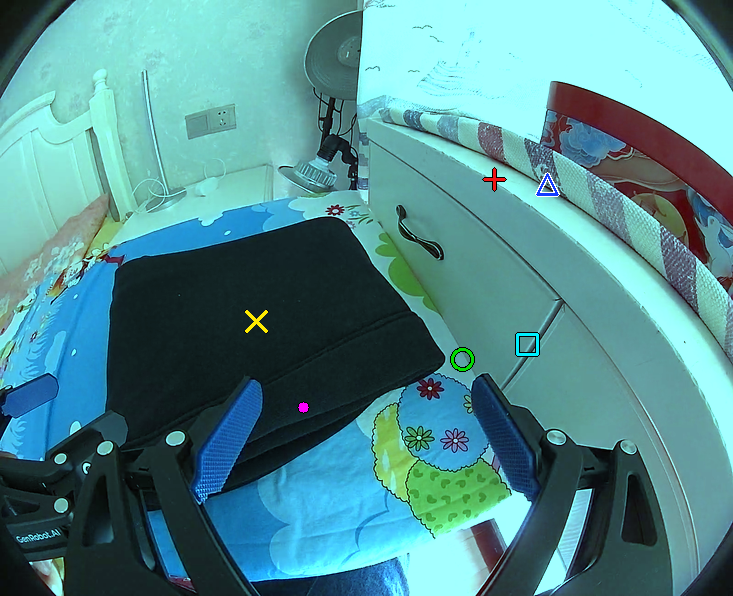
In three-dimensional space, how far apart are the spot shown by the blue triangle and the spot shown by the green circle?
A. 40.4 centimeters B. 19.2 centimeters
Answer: B. 19.2 centimeters
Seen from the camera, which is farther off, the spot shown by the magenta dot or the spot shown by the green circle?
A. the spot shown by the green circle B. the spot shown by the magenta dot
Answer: A. the spot shown by the green circle
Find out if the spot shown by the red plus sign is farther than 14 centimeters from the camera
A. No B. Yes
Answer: B. Yes
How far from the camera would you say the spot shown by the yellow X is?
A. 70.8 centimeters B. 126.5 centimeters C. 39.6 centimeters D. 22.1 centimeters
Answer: D. 22.1 centimeters
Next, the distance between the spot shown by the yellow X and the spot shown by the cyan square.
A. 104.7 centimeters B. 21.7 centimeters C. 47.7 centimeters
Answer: B. 21.7 centimeters
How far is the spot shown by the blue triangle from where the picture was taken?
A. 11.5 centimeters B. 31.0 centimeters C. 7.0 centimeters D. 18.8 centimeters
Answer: D. 18.8 centimeters
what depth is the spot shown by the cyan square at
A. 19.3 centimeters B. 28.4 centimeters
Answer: A. 19.3 centimeters
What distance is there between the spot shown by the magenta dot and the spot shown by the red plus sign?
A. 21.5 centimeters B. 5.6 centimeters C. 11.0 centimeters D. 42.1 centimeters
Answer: A. 21.5 centimeters
